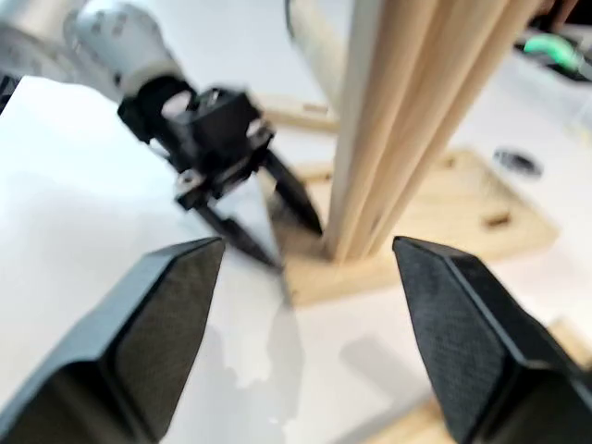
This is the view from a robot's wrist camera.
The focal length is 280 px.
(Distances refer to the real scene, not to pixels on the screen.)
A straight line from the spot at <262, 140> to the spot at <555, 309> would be 24.1 centimeters long.
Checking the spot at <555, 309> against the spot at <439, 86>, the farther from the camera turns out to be the spot at <555, 309>.
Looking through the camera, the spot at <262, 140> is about 19.6 centimeters away.
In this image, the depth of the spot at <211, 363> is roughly 16.7 centimeters.
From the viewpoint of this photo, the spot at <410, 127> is 11.8 centimeters away.
